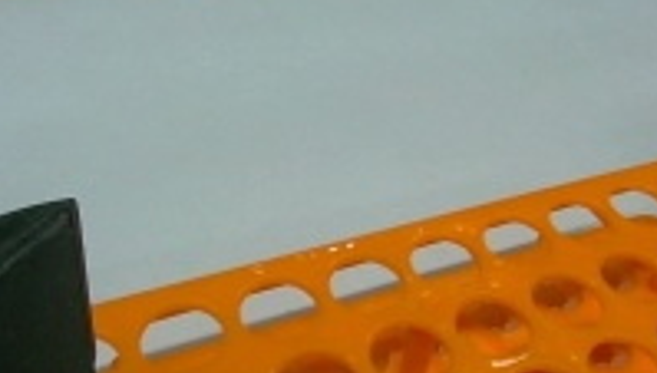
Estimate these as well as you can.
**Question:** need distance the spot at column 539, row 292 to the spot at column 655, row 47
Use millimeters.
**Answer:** ~266 mm

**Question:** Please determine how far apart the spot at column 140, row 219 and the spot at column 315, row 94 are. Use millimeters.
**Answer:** ~107 mm

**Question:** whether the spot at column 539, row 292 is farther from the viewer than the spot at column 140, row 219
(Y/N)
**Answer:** N

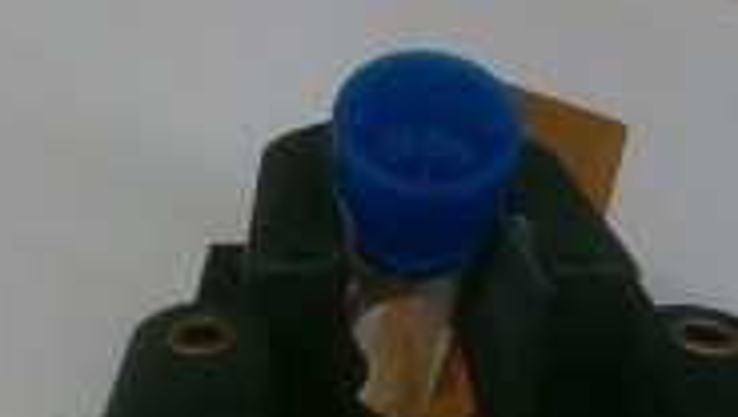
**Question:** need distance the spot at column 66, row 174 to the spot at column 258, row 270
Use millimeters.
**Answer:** ~160 mm

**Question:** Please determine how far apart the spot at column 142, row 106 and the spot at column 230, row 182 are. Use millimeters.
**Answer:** ~36 mm

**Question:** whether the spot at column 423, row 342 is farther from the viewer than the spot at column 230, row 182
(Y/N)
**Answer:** N

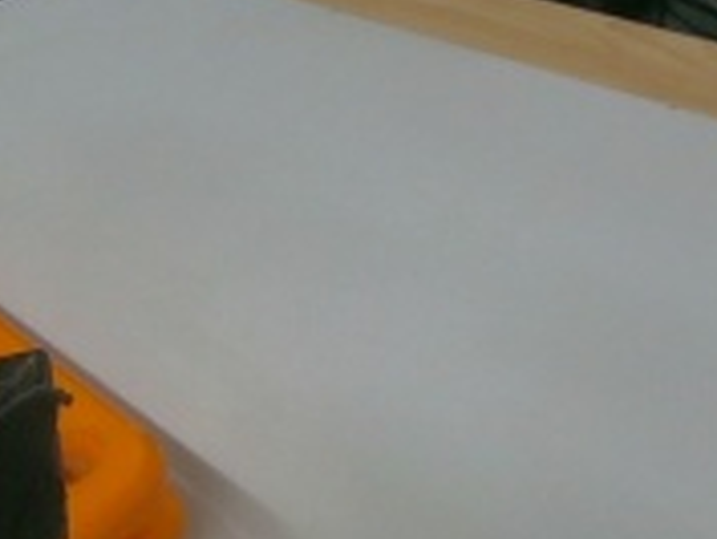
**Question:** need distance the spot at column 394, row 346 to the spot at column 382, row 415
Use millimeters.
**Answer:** ~30 mm

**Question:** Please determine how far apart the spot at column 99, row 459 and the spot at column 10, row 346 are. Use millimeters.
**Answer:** ~55 mm

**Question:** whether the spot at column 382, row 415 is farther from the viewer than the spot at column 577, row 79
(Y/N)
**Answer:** N

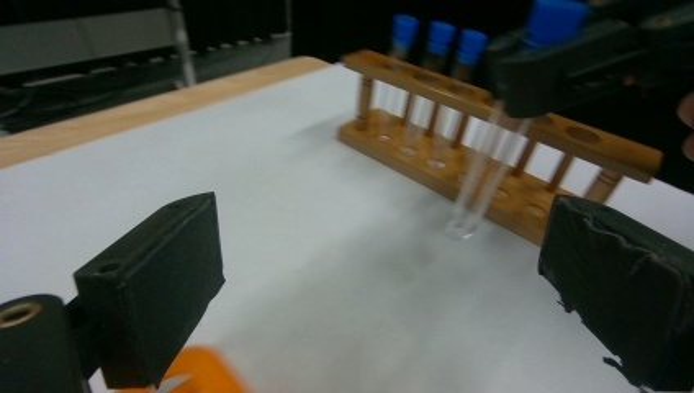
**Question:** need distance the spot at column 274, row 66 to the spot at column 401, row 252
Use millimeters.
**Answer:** ~420 mm

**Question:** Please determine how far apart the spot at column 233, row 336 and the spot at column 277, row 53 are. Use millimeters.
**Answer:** ~2351 mm

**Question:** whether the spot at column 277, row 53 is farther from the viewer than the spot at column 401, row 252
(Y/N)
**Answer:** Y

